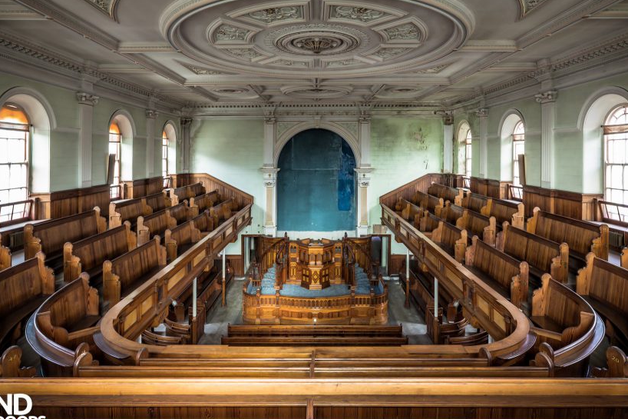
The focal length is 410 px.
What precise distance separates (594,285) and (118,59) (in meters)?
9.59

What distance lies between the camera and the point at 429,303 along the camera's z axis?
10.7 meters

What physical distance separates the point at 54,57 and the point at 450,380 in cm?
884

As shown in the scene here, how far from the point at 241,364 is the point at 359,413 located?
1.15m

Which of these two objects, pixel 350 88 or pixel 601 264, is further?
pixel 350 88

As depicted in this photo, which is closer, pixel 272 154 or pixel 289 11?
pixel 289 11

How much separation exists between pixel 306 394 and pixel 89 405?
1370mm

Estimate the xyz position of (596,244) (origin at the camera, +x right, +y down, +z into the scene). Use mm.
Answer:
(4419, 546, 6374)

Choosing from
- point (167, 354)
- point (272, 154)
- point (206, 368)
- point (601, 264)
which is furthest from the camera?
point (272, 154)

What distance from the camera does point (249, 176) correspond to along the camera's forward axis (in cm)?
1640

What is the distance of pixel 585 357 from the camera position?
3.41 meters

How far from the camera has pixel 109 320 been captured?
14.7ft

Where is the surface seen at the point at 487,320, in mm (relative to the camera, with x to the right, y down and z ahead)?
(2331, 1475, 5511)

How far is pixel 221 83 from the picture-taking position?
11.2m

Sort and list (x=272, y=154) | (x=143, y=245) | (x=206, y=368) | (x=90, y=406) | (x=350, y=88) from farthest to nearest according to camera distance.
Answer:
(x=272, y=154) → (x=350, y=88) → (x=143, y=245) → (x=206, y=368) → (x=90, y=406)

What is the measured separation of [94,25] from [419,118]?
40.2ft

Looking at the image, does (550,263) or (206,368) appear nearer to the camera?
(206,368)

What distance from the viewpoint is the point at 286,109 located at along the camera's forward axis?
15819mm

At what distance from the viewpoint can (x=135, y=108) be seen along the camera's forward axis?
39.8ft

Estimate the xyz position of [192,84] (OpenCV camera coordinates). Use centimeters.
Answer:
(-342, -351, 1148)

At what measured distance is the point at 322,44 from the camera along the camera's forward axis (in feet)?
24.1

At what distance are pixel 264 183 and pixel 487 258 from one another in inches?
421

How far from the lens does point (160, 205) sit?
39.7 ft
